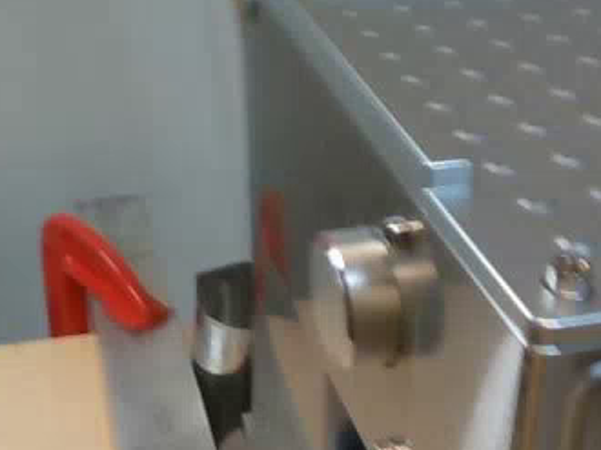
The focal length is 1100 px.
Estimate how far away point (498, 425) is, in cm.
23.1
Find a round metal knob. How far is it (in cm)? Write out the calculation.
Position in the image: (370, 274)
Edge pixels: (369, 227), (379, 359)
Size in the image = √((379 − 369)² + (359 − 227)²) = 132 px
True size ≈ 3.5 cm
Depth = focal length × true size / size in the image = 1100 × 3.5 / 132 = 29.2 cm
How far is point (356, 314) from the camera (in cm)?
28.7
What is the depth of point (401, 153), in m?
0.27
